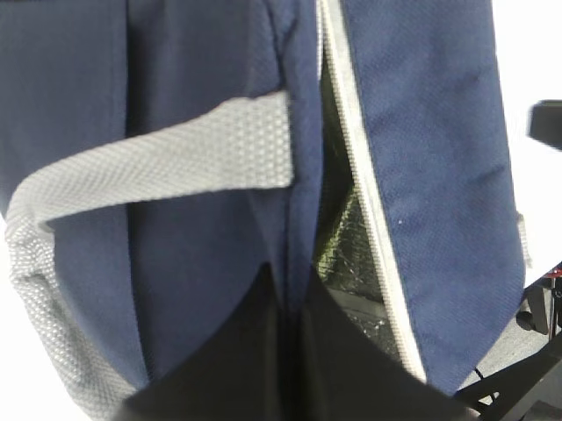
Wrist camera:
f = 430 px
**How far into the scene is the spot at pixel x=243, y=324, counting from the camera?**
The spot at pixel x=243, y=324 lies at roughly 8.5 cm from the camera.

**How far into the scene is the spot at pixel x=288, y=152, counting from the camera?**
The spot at pixel x=288, y=152 lies at roughly 9.8 cm from the camera.

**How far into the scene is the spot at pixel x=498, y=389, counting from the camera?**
The spot at pixel x=498, y=389 lies at roughly 51.1 cm from the camera.

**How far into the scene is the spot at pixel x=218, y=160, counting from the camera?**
The spot at pixel x=218, y=160 lies at roughly 10.1 cm from the camera.

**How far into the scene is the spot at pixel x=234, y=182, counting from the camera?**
The spot at pixel x=234, y=182 lies at roughly 10.0 cm from the camera.

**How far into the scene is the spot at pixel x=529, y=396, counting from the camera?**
The spot at pixel x=529, y=396 lies at roughly 48.4 cm from the camera.

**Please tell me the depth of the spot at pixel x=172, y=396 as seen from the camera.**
The spot at pixel x=172, y=396 has a depth from the camera of 5.9 cm.

